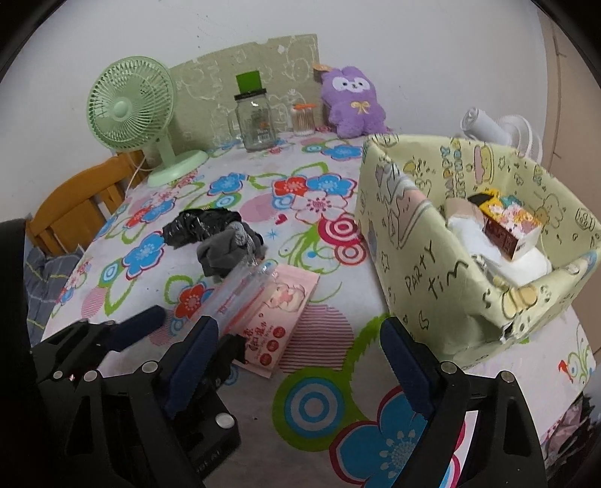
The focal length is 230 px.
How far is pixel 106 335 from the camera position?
10.4 centimetres

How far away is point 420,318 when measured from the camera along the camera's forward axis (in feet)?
0.317

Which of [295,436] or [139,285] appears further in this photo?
[139,285]

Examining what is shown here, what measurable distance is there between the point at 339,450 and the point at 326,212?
0.760 ft

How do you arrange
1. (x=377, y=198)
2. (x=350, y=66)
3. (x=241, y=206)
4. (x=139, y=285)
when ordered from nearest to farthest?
(x=377, y=198) < (x=139, y=285) < (x=241, y=206) < (x=350, y=66)

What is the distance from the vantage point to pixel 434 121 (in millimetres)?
553

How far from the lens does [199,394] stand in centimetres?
8.2

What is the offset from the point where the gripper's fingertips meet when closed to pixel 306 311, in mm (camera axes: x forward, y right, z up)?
(45, 5, -5)

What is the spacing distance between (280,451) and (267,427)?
0.060 feet

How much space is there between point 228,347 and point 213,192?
0.960 feet

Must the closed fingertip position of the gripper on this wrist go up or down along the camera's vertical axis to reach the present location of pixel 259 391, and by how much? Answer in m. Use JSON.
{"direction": "down", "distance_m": 0.052}

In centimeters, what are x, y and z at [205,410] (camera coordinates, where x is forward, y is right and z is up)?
(7.2, -3.7, -6.2)

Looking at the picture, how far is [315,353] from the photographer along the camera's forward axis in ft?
0.489

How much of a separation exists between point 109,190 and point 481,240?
909 mm

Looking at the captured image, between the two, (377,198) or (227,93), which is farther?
(227,93)

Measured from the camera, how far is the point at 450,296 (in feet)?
0.229

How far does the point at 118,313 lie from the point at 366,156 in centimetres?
28.8

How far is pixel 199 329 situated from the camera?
9.6cm

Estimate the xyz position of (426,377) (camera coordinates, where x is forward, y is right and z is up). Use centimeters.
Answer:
(6.5, 4.5, -4.3)

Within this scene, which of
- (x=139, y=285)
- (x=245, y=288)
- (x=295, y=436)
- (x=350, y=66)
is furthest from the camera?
(x=350, y=66)

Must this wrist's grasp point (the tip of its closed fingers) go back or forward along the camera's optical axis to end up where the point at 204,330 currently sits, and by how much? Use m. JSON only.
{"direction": "back", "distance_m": 0.033}

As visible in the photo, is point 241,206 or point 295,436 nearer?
point 295,436

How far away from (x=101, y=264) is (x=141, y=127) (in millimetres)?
275

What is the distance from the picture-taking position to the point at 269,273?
20.8 cm

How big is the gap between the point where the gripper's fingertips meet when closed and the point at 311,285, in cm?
5.3

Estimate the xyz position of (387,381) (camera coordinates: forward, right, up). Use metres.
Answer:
(0.125, 0.057, -0.080)

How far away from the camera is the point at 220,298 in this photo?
0.521 feet
